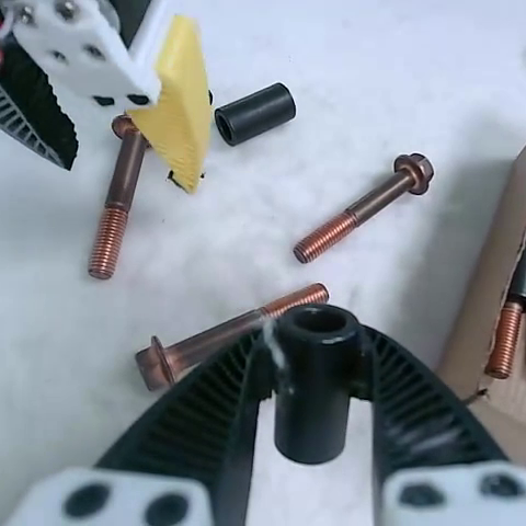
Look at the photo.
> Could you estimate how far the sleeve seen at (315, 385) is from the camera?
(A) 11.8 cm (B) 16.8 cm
A
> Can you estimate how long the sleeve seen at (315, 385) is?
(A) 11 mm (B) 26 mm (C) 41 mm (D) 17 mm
C
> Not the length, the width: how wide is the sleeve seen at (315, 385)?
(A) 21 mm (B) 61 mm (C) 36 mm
A
